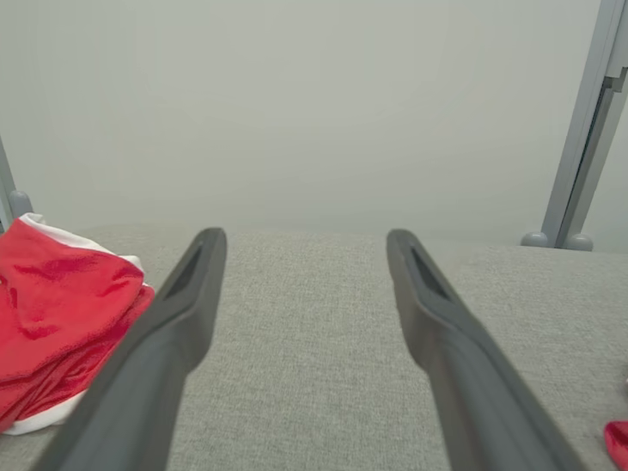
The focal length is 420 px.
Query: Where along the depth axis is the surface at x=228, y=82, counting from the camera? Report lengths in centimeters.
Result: 65.3 cm
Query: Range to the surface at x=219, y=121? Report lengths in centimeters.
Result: 68.8 cm
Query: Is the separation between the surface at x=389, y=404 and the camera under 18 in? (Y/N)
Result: Y
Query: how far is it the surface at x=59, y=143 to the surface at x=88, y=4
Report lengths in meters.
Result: 0.260 m
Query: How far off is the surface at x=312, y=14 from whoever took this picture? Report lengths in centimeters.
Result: 58.3 cm
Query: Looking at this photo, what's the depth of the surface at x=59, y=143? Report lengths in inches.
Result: 30.1 in
